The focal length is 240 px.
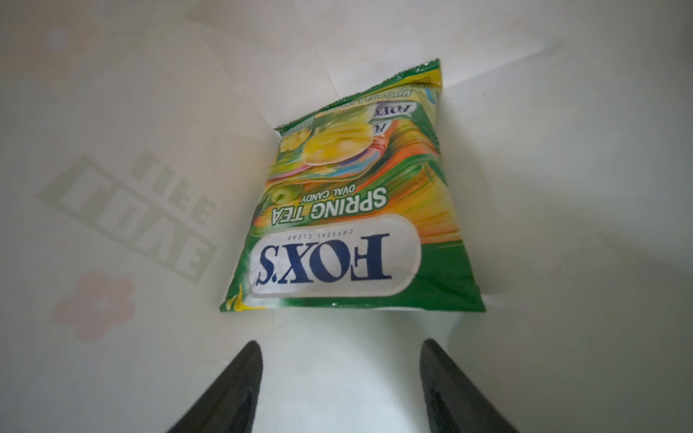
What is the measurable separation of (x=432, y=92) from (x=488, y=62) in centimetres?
3.6

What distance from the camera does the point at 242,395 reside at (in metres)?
0.08

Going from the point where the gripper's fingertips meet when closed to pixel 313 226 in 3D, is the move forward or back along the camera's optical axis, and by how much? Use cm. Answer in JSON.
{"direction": "forward", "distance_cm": 5.0}

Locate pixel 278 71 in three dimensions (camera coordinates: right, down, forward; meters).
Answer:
(-0.048, -0.102, 0.184)

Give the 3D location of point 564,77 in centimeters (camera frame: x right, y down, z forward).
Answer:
(12.3, -7.1, 13.3)

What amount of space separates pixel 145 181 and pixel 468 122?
18.9 centimetres

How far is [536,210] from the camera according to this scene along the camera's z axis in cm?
13.2

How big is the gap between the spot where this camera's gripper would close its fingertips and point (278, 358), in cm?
8.9

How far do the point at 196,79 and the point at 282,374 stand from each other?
190 mm

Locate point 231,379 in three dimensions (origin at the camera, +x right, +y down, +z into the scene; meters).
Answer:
(-0.033, 0.046, 0.073)

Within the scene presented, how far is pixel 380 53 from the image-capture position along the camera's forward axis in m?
0.17

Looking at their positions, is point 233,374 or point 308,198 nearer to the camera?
point 233,374

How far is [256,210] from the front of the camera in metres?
0.18

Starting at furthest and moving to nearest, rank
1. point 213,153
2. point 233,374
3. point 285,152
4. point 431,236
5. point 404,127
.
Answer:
point 285,152
point 213,153
point 404,127
point 431,236
point 233,374

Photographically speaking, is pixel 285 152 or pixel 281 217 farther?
pixel 285 152

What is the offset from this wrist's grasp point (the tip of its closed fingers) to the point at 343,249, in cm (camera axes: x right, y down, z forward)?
(0.0, -3.4, 3.4)

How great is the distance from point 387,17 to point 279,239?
14.6cm

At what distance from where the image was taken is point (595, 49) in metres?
0.13

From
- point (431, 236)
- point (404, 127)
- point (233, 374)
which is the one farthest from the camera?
point (404, 127)

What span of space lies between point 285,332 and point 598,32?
243 millimetres

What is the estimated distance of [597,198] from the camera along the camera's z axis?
4.75 inches

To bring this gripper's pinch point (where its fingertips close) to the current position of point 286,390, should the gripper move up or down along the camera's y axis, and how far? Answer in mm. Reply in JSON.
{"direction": "down", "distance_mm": 54}

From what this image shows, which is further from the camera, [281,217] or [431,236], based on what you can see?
[281,217]

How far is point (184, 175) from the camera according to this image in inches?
5.67

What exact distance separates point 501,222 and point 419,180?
0.06 metres

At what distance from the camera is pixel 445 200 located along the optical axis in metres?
0.12

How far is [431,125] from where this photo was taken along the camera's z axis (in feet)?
0.47
